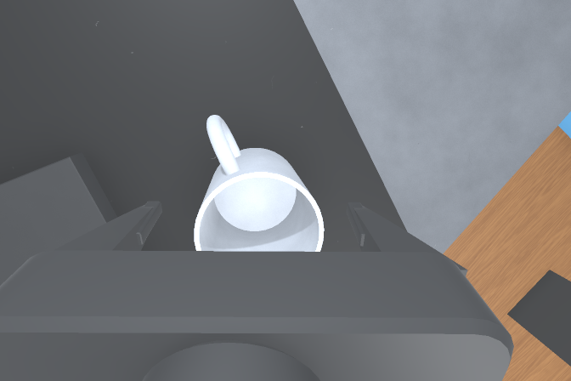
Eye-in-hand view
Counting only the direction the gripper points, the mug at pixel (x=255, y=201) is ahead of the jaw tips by 88 millimeters.
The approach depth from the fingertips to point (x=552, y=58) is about 142 millimeters.
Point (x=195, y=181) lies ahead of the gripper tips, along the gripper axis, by 91 millimeters.
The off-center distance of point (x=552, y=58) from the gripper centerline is 260 millimeters right.
